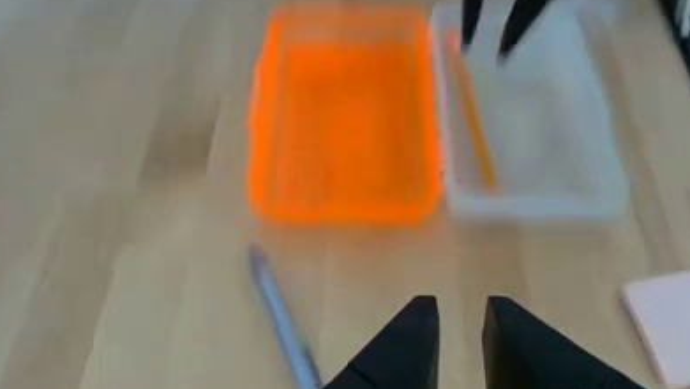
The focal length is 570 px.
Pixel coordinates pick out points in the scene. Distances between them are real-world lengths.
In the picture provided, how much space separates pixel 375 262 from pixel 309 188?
0.261ft

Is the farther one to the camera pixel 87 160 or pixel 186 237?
pixel 87 160

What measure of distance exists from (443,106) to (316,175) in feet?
0.412

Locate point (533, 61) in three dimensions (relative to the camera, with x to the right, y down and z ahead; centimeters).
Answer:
(17.7, -12.4, 52.3)

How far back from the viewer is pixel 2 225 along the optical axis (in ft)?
1.393

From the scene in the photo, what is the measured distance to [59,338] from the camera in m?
0.374

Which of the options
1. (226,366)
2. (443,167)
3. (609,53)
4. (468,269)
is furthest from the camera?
(609,53)

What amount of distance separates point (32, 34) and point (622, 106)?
20.77 inches

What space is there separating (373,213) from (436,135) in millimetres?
94

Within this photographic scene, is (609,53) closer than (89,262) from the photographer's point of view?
No

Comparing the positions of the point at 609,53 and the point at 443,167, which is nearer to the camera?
the point at 443,167

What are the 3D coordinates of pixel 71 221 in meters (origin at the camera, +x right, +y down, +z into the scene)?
(-0.192, 0.020, 0.426)

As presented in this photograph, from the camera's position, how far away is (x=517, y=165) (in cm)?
45.0

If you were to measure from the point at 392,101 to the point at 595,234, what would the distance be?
0.655 ft

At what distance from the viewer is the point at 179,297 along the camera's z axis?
38.9 centimetres

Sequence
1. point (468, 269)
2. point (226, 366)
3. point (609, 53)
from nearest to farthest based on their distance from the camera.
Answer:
1. point (226, 366)
2. point (468, 269)
3. point (609, 53)

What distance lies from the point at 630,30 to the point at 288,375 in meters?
0.467

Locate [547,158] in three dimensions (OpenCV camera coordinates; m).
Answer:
(0.167, -0.030, 0.455)

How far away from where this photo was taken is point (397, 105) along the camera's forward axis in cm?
49.0

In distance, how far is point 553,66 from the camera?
52.0 centimetres

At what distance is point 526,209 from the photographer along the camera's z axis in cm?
42.5

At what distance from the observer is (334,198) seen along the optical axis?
17.01 inches

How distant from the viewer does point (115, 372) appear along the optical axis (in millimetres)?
359
